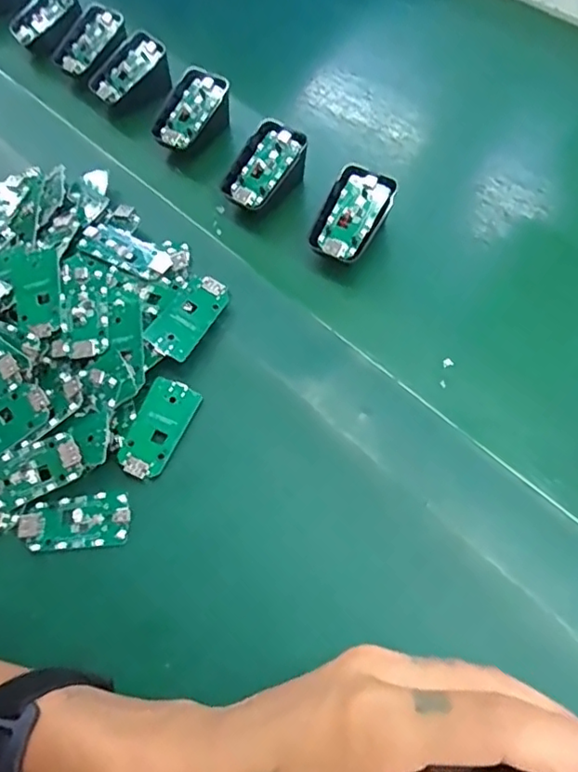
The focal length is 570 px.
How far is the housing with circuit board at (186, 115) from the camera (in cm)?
47.8
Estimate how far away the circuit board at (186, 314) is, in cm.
37.8
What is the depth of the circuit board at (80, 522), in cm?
33.7
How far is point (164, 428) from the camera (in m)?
0.353
